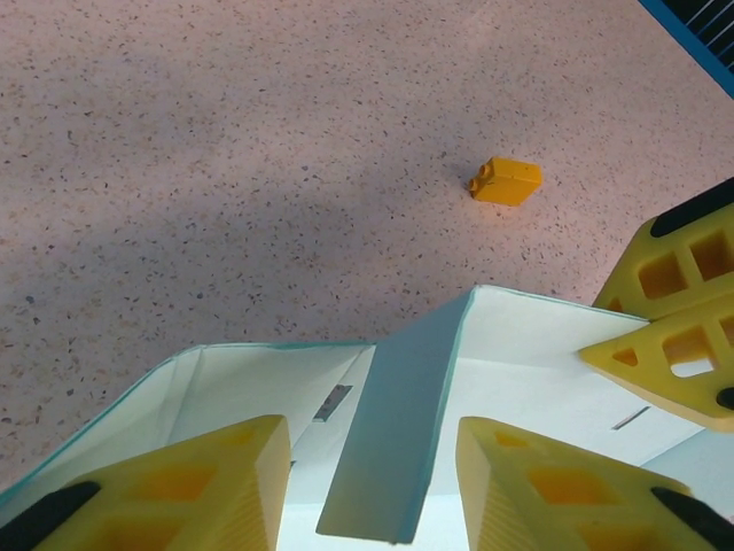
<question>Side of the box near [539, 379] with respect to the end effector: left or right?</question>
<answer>right</answer>
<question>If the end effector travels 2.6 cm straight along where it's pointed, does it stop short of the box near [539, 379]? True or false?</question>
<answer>true</answer>
